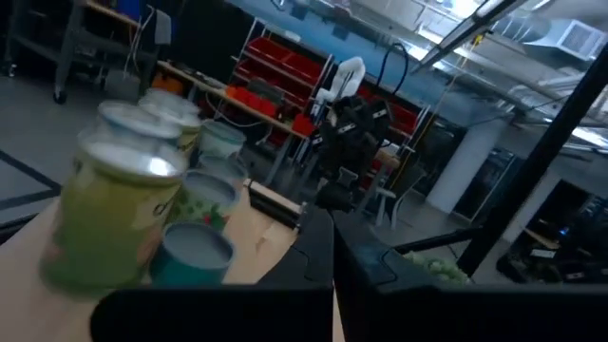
**Question:** Give me the depth of the point at (54, 180).
**Answer:** 201 centimeters.

**Question:** Give me the depth of the point at (162, 221).
**Answer:** 21 centimeters.

**Question:** Give me the depth of the point at (263, 164).
**Answer:** 371 centimeters.

**Question:** Give me the depth of the point at (34, 142).
**Answer:** 231 centimeters.

**Question:** Give me the depth of the point at (476, 56).
**Answer:** 436 centimeters.

**Question:** Give me the depth of the point at (232, 58).
**Answer:** 451 centimeters.

**Question:** Give an estimate of the distance between the point at (54, 180) and the point at (232, 58).
**Answer:** 310 centimeters.

